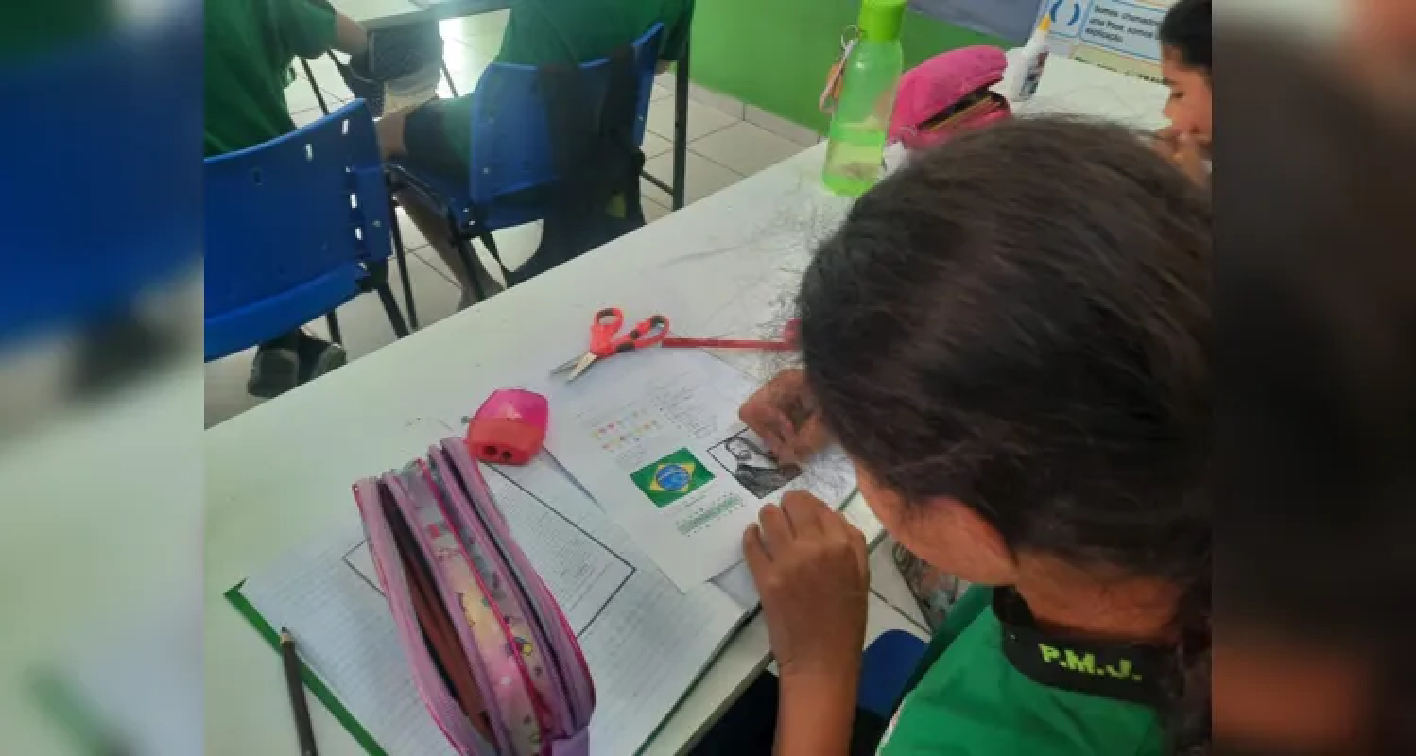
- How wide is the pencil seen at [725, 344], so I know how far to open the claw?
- About 0.008 metres.
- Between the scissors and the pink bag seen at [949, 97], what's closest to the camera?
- The scissors.
